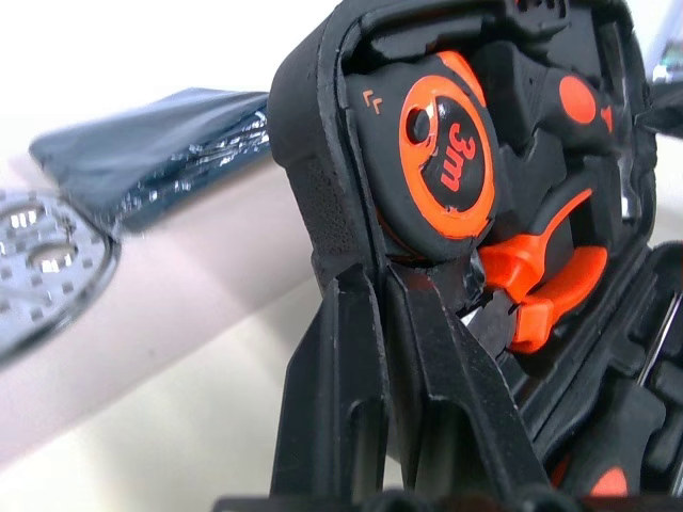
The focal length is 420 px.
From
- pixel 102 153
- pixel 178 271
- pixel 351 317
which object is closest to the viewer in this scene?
pixel 351 317

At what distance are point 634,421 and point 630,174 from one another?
0.135 metres

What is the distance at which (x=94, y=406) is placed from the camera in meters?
0.184

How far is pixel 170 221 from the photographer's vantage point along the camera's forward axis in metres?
0.306

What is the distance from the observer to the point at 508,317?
14.7 cm

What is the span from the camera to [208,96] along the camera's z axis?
374mm

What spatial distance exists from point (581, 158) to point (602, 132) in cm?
1.9

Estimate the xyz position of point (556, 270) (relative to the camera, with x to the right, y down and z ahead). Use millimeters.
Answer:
(93, 6, 184)

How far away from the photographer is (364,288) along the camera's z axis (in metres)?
0.083

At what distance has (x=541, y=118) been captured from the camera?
157 millimetres

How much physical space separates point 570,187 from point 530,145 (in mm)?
34

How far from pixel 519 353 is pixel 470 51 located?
0.364 feet

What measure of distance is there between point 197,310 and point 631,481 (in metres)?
0.207

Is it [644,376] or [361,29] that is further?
[644,376]

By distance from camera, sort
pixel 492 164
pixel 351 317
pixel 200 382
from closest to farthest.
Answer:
pixel 351 317 < pixel 492 164 < pixel 200 382

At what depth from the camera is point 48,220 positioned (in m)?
0.296

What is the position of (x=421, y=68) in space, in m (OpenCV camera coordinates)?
(0.021, -0.050, 0.113)

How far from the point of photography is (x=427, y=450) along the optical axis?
0.064 m

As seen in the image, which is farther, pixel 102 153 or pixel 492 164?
pixel 102 153

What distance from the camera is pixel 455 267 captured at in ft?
0.416

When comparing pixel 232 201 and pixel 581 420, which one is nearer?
pixel 581 420

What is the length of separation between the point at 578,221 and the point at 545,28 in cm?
8.6

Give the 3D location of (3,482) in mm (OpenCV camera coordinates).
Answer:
(-128, 86, 157)
